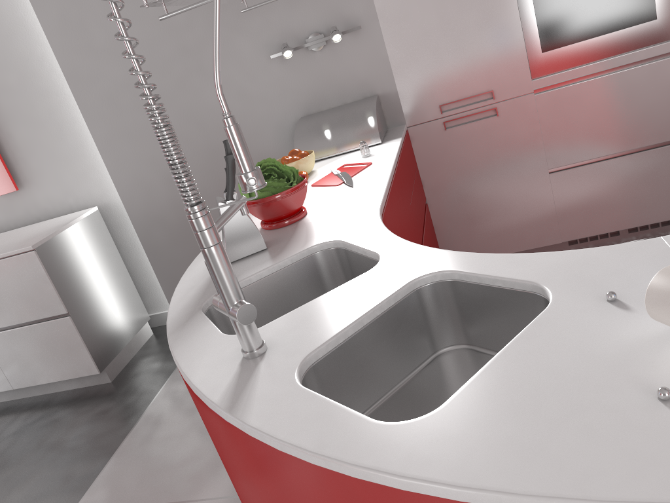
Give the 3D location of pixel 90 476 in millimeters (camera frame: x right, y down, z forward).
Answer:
(-1047, 963, 2487)

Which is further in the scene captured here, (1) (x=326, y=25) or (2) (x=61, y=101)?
(2) (x=61, y=101)

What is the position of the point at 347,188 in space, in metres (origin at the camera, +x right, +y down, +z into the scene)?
(0.04, -0.22, 2.04)

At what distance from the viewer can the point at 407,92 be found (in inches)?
109

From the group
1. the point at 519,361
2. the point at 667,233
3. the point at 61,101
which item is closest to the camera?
the point at 519,361

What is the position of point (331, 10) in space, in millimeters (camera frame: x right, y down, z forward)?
(-17, -1113, 2678)

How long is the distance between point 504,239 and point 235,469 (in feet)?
7.23

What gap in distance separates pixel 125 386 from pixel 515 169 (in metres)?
2.34

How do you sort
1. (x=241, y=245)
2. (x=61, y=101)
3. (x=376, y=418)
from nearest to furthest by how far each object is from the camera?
1. (x=376, y=418)
2. (x=241, y=245)
3. (x=61, y=101)

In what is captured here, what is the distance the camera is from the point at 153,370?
3.25 metres

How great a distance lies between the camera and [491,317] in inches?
45.6

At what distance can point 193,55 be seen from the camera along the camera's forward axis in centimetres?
287

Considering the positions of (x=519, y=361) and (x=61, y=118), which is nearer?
(x=519, y=361)

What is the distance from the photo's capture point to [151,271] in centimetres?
368

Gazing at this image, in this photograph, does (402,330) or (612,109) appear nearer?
(402,330)

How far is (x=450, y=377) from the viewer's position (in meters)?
1.17

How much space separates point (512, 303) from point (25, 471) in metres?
2.54

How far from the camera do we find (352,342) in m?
1.11

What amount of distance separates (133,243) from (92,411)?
1.07m

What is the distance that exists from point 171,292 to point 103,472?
121cm

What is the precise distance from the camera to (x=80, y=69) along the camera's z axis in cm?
300

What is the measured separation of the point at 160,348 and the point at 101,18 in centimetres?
185

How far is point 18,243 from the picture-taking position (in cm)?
310
